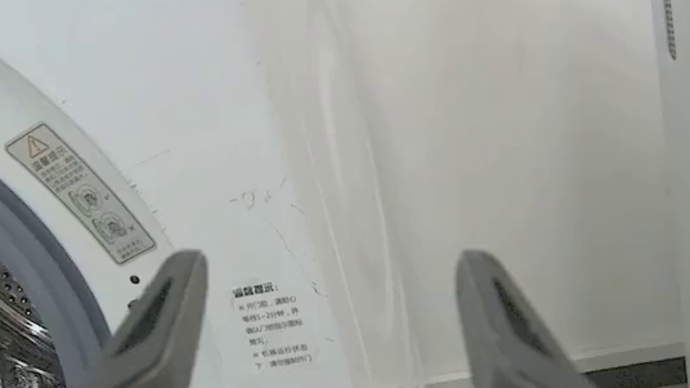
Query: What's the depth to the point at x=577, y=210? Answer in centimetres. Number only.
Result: 81
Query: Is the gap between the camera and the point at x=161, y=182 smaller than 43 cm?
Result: yes
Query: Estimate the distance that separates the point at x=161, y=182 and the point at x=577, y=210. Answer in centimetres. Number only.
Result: 65
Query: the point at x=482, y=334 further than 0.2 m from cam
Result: no
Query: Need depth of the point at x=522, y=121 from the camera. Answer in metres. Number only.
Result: 0.79
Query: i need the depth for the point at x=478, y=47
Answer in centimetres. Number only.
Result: 77
